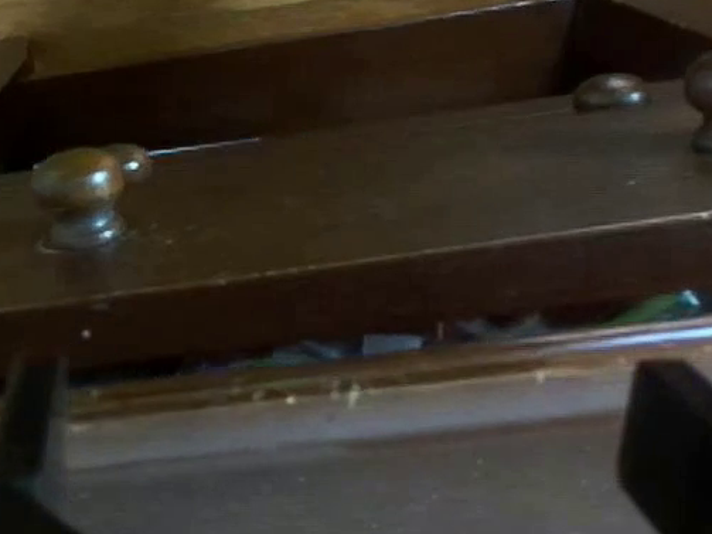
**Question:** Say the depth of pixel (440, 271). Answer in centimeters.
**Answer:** Around 26.7 centimeters.

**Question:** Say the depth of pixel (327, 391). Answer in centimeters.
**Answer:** Around 20.8 centimeters.

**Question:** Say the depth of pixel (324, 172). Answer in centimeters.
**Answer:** Around 33.0 centimeters.

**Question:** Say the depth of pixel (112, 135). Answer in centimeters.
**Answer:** Around 67.8 centimeters.

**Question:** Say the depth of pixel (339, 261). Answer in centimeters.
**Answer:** Around 26.5 centimeters.

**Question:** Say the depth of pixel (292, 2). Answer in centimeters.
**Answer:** Around 84.1 centimeters.

